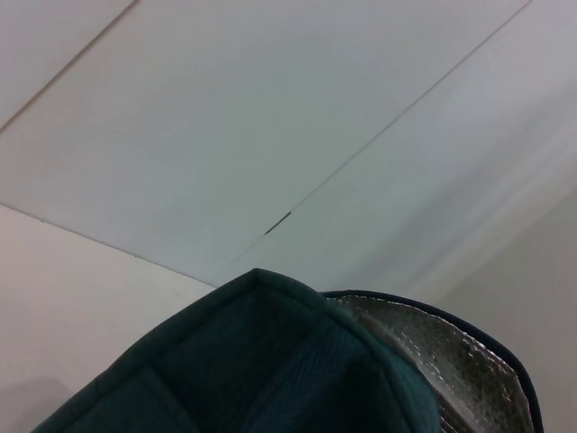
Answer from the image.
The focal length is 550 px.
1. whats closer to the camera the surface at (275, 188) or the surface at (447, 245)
The surface at (275, 188).
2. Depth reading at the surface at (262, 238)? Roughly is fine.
Looks like 718 millimeters.
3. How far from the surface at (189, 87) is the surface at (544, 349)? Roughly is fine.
~1476 millimeters
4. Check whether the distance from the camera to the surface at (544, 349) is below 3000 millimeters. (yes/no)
yes
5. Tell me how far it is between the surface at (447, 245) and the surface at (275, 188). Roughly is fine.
Approximately 728 millimeters.
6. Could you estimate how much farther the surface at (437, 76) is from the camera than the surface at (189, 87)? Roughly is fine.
It's 216 millimeters farther away.
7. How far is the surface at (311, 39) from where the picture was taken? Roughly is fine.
491 millimeters from the camera.
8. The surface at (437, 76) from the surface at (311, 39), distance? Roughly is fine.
That's roughly 239 millimeters.
